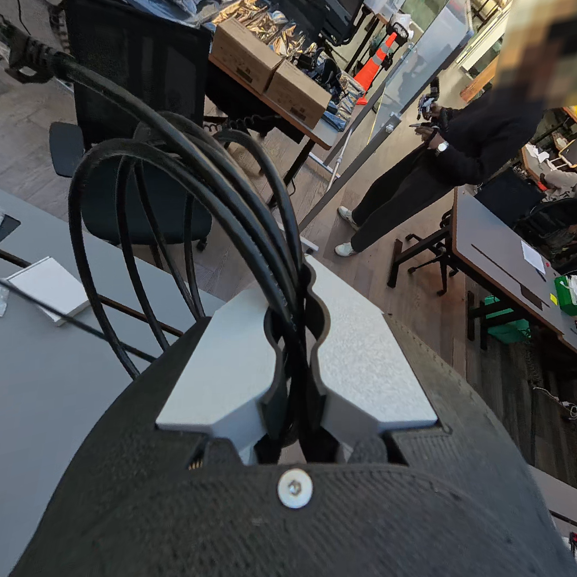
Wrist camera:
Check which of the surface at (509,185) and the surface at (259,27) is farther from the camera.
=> The surface at (509,185).
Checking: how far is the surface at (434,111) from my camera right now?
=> 1.44 m.
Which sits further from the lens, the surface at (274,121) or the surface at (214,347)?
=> The surface at (274,121).
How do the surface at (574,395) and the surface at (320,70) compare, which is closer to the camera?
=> The surface at (320,70).
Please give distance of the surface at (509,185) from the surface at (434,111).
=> 1.35 m.
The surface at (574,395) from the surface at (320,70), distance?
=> 4.33 m.
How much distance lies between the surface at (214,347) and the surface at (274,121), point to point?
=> 1.73 m.
